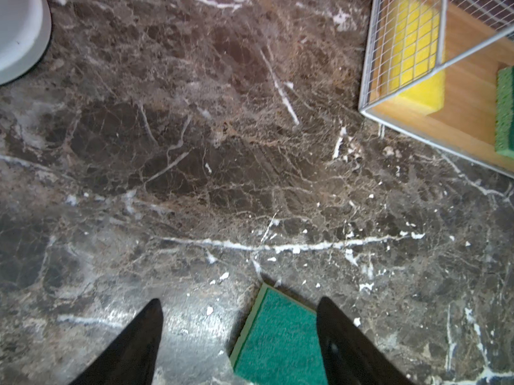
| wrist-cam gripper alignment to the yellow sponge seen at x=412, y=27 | Right 0.195 m, up 0.128 m |
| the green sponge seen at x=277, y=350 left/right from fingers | Right 0.034 m |
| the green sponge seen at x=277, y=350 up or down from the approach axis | Down |
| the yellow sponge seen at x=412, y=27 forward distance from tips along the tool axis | 0.229 m |
